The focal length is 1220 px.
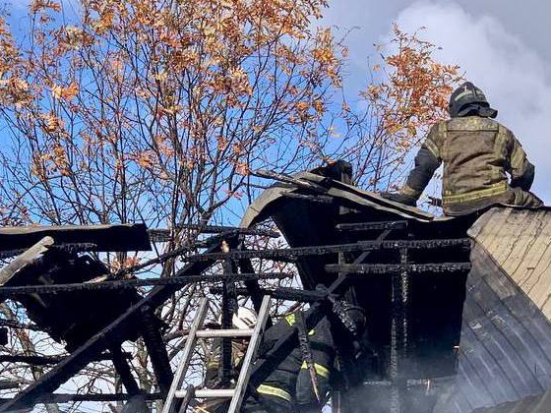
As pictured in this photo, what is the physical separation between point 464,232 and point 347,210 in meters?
1.37

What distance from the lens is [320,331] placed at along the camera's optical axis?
11.4m

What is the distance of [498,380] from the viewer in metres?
9.55

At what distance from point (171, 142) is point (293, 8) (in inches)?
107

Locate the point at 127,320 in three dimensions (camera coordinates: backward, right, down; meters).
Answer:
(-10.21, -1.24, 0.95)

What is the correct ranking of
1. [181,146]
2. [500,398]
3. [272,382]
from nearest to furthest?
[500,398] → [272,382] → [181,146]

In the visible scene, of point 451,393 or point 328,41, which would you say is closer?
point 451,393

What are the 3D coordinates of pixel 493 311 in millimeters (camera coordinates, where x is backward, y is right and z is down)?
(-10288, 1836, 883)

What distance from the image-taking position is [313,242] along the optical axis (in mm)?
11633

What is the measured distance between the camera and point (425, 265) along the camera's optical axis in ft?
32.5

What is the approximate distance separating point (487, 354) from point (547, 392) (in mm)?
752

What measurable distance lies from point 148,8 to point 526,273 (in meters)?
8.72

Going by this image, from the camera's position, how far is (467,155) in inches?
492

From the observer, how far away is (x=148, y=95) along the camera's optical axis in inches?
696

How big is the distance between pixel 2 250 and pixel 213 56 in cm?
757

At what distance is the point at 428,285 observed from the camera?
11.3 meters

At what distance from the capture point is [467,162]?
12.5 metres

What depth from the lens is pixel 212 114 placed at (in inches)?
692

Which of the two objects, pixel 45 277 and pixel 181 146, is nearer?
pixel 45 277

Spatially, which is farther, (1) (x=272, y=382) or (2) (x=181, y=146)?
(2) (x=181, y=146)

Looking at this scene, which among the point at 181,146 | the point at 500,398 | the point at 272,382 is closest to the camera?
the point at 500,398

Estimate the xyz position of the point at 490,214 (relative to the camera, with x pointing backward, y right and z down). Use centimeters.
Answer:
(-1214, 213, 8)

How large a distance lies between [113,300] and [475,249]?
3.30 metres
